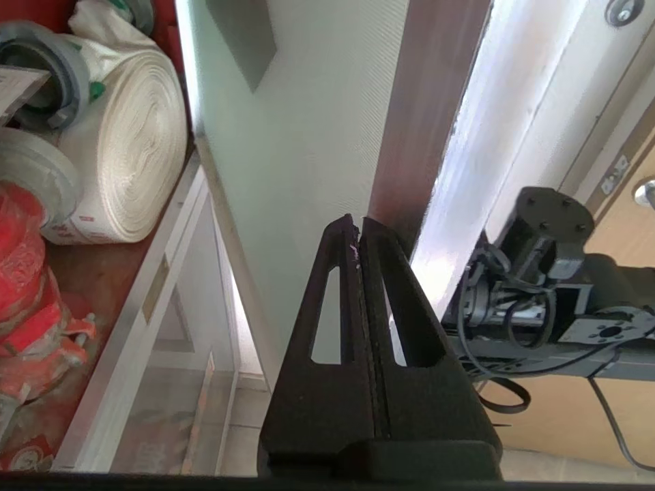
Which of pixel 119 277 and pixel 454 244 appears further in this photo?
pixel 119 277

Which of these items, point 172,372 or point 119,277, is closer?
point 119,277

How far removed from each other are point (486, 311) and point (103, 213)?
0.401 metres

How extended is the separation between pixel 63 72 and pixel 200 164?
11.51 inches

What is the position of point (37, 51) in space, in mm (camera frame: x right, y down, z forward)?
(-274, -183, 412)

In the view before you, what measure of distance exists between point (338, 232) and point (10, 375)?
396 mm

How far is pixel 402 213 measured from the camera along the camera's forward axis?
13.2 cm

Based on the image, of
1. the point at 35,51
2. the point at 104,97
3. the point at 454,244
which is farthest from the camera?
the point at 104,97

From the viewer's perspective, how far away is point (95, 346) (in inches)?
18.02

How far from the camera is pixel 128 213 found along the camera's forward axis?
1.697 feet

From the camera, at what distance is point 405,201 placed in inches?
5.08

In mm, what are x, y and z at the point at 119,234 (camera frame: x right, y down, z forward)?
(-239, -12, 505)

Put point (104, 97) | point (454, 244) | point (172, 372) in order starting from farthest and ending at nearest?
point (172, 372) > point (104, 97) > point (454, 244)

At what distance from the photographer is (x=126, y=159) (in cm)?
51.4

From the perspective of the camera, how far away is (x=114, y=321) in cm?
48.1

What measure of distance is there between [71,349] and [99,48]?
1.088 feet

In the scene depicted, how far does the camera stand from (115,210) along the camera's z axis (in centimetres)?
49.2

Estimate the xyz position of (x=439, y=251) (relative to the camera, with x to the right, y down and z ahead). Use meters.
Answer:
(0.032, 0.002, 0.129)

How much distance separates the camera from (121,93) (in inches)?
19.65

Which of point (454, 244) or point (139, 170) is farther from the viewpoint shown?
point (139, 170)

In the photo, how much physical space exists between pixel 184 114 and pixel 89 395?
1.416 ft

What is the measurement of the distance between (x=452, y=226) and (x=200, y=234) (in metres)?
0.649

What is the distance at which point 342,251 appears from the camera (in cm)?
12.8
